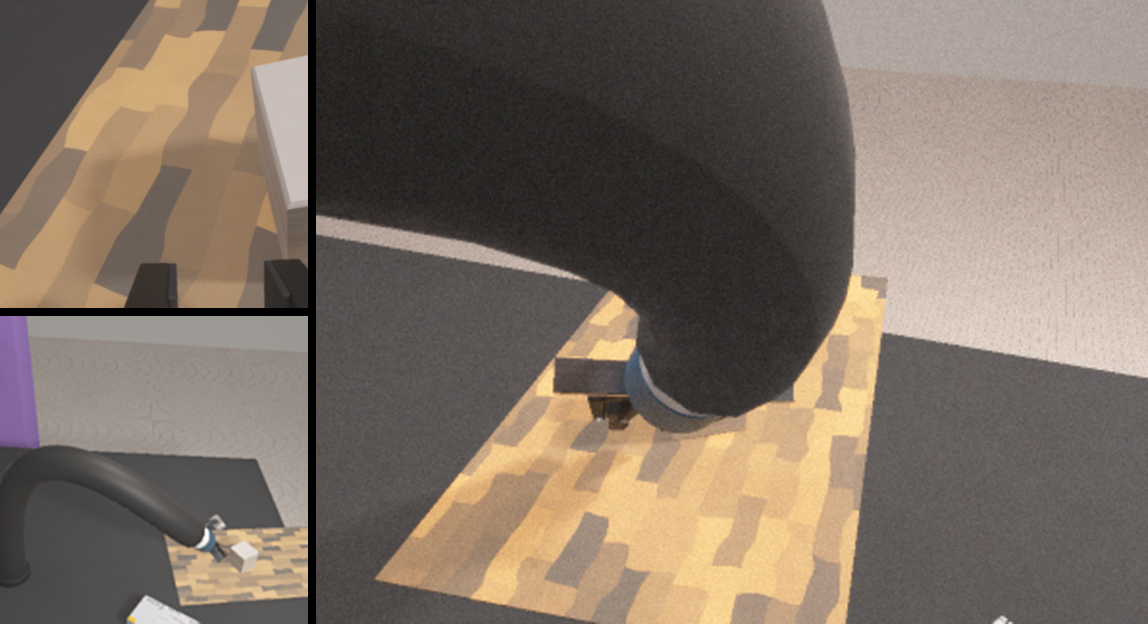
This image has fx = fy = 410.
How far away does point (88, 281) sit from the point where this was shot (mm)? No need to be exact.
166 millimetres
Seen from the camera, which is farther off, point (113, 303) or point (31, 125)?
point (31, 125)
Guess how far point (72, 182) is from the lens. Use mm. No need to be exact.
200 millimetres
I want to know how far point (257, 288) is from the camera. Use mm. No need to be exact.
147 millimetres
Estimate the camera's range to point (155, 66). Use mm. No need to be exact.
235 millimetres
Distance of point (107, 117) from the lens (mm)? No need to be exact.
220 millimetres
